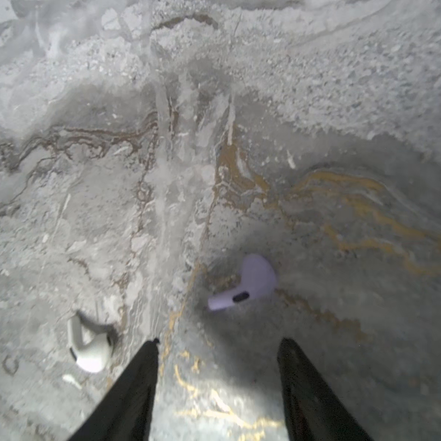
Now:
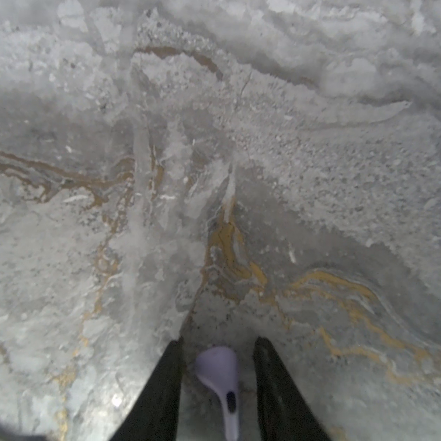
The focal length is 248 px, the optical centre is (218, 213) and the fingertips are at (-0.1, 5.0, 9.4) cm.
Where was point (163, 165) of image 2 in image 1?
[178, 110]
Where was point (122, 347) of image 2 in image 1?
[158, 256]
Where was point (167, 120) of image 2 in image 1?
[178, 75]
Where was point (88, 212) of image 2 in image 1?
[129, 158]
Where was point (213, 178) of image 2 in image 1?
[217, 110]
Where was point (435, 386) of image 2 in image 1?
out of view
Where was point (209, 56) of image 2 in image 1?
[206, 13]
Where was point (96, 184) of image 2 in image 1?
[133, 136]
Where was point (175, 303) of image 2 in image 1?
[194, 218]
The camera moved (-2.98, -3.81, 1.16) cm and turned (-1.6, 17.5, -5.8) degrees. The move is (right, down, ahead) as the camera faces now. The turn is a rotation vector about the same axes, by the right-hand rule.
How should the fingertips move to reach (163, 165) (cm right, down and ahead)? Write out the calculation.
Match in image 1: (178, 110)
Lens distortion: small
Corrected for the turn = (178, 110) rotated by (1.6, -17.5, 5.8) degrees = (105, 83)
Parallax in y = 83 - 165 = -82 px
Pixels from centre = 83 - 213 = -130 px
Depth = (focal length * move down - pixels from centre * move ahead) / parallax = (248 * (-3.81) - (-130) * 1.16) / (-82) = (-944.88 - (-150.8)) / (-82) = -794.08 / (-82) = 9.7 cm
Right of the camera ~ -2.1 cm
Down from the camera ~ -1.7 cm
Offset = (right, down, depth) - fingertips = (-2.1, -1.7, 9.7) - (-0.1, 5.0, 9.4) = (-2.0, -6.7, 0.3) cm
Is that point where the fingertips would close? no
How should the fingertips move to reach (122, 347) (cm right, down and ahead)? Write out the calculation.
Match in image 1: (158, 256)
Lens distortion: small
Corrected for the turn = (158, 256) rotated by (1.6, -17.5, 5.8) degrees = (64, 243)
Parallax in y = 243 - 347 = -104 px
Pixels from centre = 243 - 213 = 30 px
Depth = (focal length * move down - pixels from centre * move ahead) / parallax = (248 * (-3.81) - 30 * 1.16) / (-104) = (-944.88 - 34.8) / (-104) = -979.68 / (-104) = 9.4 cm
Right of the camera ~ -3.6 cm
Down from the camera ~ 4.8 cm
Offset = (right, down, depth) - fingertips = (-3.6, 4.8, 9.4) - (-0.1, 5.0, 9.4) = (-3.5, -0.2, 0.0) cm
Is that point where the fingertips would close? maybe
